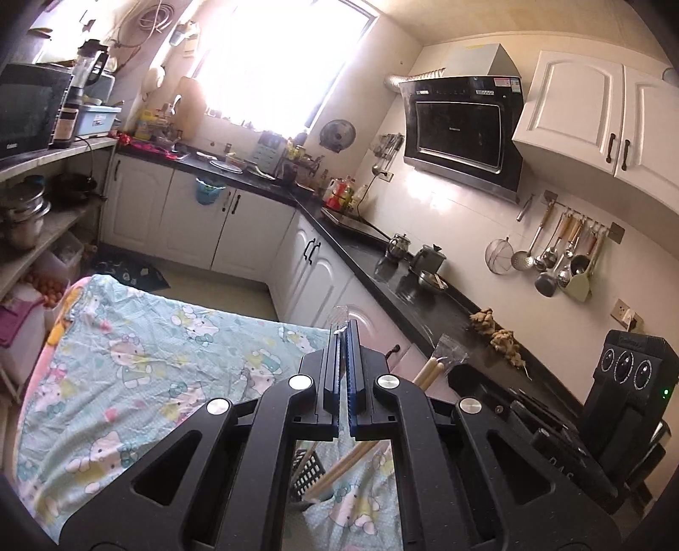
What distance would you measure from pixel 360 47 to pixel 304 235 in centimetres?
178.1

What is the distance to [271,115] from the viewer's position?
176.1cm

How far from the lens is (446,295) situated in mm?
1155

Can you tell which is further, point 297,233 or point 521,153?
point 297,233

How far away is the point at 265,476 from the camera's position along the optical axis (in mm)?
39

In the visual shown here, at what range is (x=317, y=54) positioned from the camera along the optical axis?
161.8 centimetres

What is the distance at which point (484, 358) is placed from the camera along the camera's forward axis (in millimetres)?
685

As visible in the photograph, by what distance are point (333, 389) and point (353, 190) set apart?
1.945 meters

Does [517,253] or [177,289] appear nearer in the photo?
[517,253]

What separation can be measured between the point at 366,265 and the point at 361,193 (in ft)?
3.417

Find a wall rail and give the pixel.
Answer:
(581, 215)

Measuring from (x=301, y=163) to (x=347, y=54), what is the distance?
1.116 metres

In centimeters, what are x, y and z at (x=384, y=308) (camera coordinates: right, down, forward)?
(14.2, 11.8, 80.2)

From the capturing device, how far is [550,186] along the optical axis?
83.4 cm

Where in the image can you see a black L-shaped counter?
[408,293]

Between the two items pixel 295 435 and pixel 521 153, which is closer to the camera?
pixel 295 435

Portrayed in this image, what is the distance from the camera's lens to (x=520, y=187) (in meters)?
0.958

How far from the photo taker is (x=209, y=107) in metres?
1.521

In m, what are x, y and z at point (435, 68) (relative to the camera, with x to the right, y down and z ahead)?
(0.801, -1.685, 1.589)

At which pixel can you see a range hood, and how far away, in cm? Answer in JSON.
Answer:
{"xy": [463, 132], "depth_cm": 107.7}

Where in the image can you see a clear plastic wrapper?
[340, 317]

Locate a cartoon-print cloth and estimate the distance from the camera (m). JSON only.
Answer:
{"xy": [161, 360], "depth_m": 0.392}
